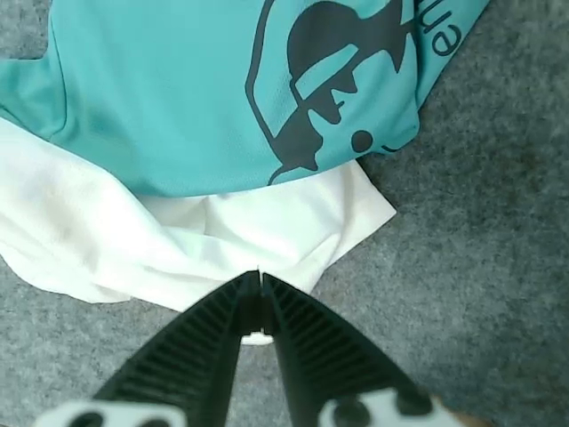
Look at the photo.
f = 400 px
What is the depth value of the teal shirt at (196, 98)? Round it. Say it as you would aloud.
eighteen centimetres

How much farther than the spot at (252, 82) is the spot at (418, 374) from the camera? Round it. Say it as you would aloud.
four centimetres

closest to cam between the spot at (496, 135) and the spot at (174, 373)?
the spot at (174, 373)

